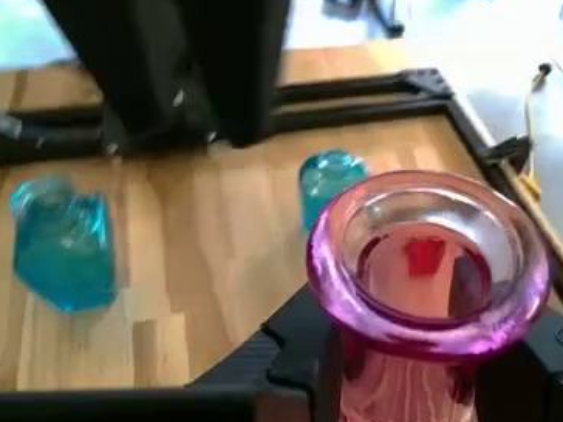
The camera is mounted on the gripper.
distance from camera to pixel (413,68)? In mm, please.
712 millimetres
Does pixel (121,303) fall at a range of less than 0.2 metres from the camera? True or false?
False
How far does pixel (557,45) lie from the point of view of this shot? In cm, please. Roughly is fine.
240 centimetres
